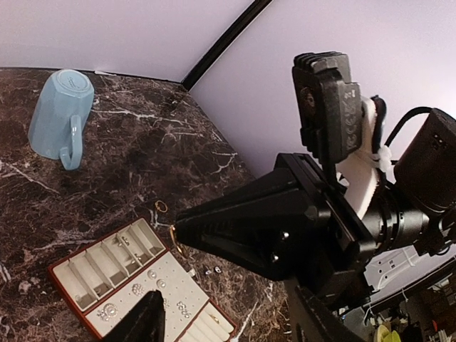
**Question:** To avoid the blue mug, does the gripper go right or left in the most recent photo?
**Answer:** right

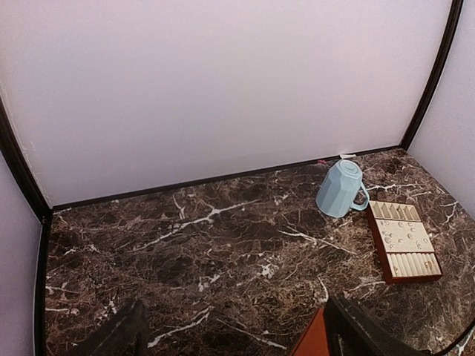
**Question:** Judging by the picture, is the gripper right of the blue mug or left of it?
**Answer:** left

